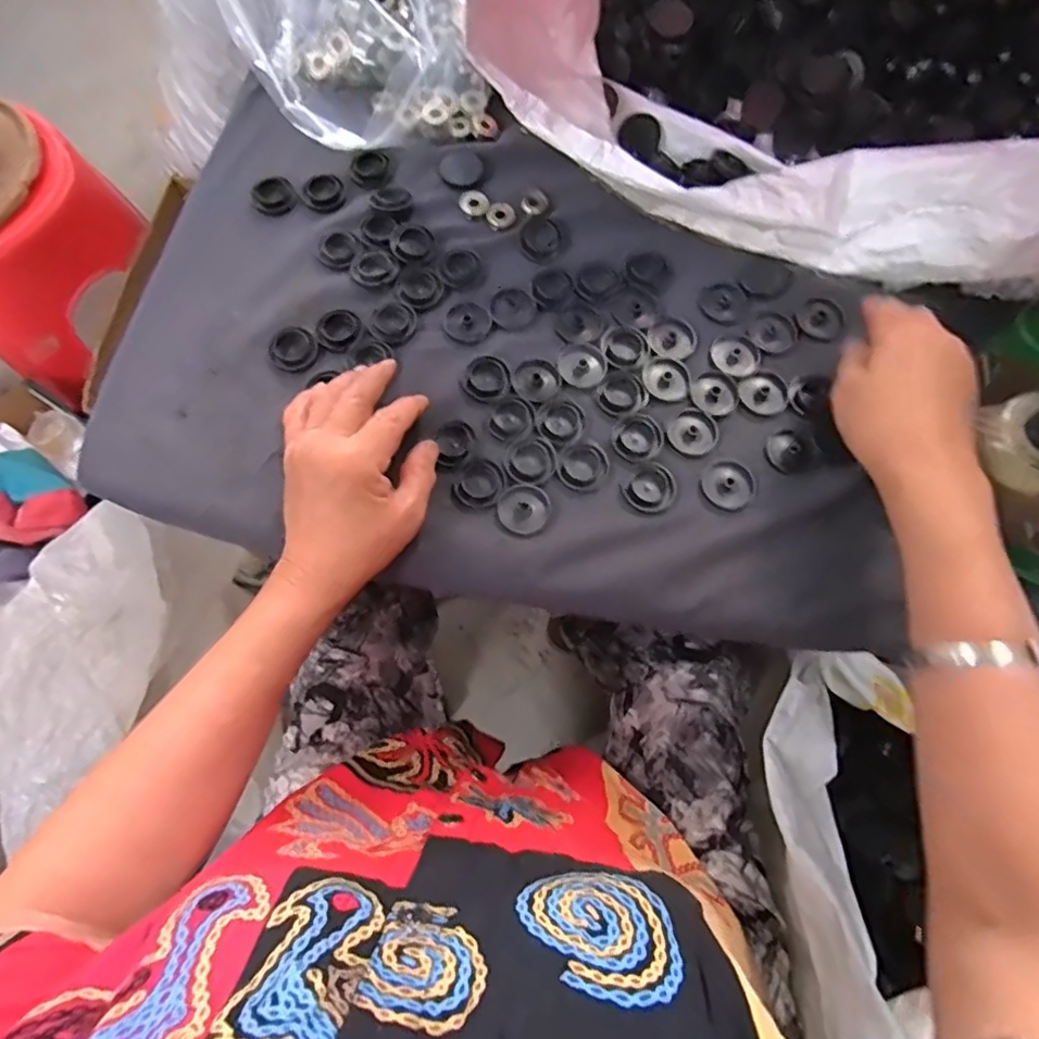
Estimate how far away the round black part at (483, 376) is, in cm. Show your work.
Edges: (462, 381), (510, 381)
Physical size ≈ 3.3 cm
Size in pixels = 510 - 462 = 48 px
Focal length ≈ 630 px
Depth = focal length · physical size / size in pixels = 630 · 3.3 / 48 = 43.3 cm
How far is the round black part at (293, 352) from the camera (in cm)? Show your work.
Edges: (268, 349), (318, 349)
Physical size ≈ 3.5 cm
Size in pixels = 318 - 268 = 50 px
Depth = focal length · physical size / size in pixels = 630 · 3.5 / 50 = 44.1 cm
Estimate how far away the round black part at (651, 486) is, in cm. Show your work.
Edges: (668, 470), (634, 509)
Physical size ≈ 3.4 cm
Size in pixels = √((668 - 634)² + (509 - 470)²) = 52 px
Depth = focal length · physical size / size in pixels = 630 · 3.4 / 52 = 41.2 cm
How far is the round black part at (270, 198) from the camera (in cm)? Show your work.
Edges: (250, 196), (296, 196)
Physical size ≈ 3.5 cm
Size in pixels = 296 - 250 = 46 px
Depth = focal length · physical size / size in pixels = 630 · 3.5 / 46 = 47.9 cm
